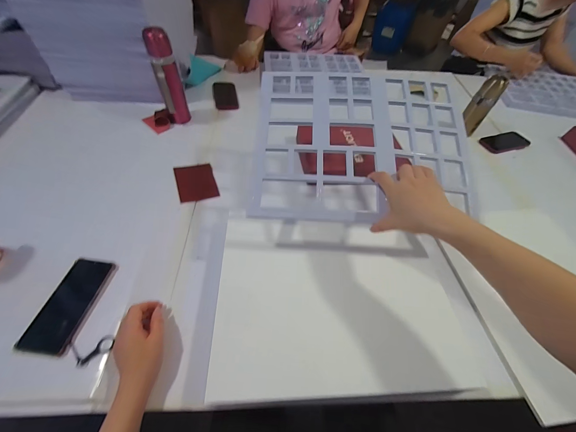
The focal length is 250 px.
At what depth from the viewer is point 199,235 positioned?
580mm

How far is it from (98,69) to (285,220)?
37.80 inches

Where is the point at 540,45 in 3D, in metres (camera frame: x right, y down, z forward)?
(1.324, -0.894, 1.289)

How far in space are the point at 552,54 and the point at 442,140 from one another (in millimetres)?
1497

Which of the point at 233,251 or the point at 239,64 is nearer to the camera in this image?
the point at 233,251

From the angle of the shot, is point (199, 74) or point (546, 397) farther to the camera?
point (199, 74)

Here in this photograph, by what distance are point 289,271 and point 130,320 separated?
0.27 metres

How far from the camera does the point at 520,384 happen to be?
42.9 cm

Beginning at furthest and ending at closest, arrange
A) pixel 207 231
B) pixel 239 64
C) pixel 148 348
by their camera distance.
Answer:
pixel 239 64 > pixel 207 231 > pixel 148 348

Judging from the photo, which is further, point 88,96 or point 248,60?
point 248,60

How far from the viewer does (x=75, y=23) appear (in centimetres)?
80.8

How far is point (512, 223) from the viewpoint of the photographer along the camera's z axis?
66.3cm

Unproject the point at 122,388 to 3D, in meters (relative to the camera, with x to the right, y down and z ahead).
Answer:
(-0.233, 0.243, 0.346)

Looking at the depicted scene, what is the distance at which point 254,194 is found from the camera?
0.67m

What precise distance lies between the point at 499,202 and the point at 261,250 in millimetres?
693

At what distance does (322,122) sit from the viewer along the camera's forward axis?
0.50m

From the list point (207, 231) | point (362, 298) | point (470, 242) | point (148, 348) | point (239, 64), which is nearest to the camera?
point (470, 242)

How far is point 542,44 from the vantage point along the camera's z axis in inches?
50.49

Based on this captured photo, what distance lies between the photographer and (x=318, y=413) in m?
0.46

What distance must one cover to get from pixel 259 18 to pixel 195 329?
55.22 inches

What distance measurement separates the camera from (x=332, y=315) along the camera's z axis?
0.42m

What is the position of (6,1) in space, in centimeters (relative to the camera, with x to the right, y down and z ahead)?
(-76.5, -58.1, 66.6)

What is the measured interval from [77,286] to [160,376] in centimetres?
24.9
